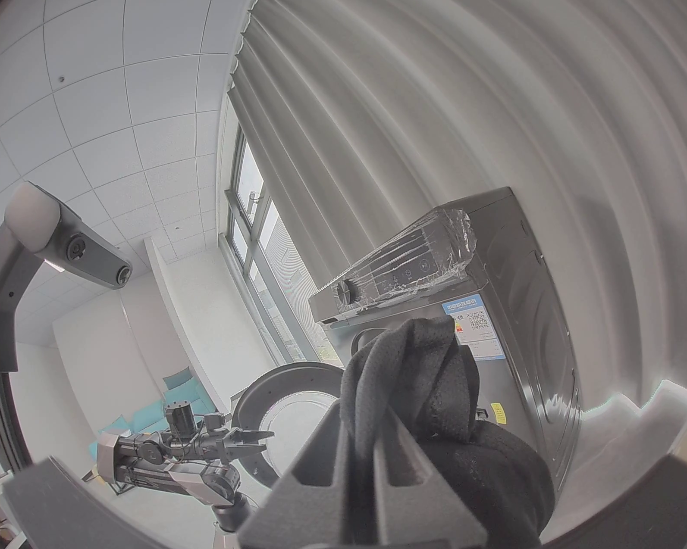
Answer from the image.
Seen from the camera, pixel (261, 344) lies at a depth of 3.80 m.
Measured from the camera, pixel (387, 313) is 0.43 m away.
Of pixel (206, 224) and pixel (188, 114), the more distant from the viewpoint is pixel (206, 224).
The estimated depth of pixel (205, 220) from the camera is 3.33 m.
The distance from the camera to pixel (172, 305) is 2.70 m.
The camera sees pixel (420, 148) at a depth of 0.67 m.
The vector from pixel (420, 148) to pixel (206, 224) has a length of 3.79 m.
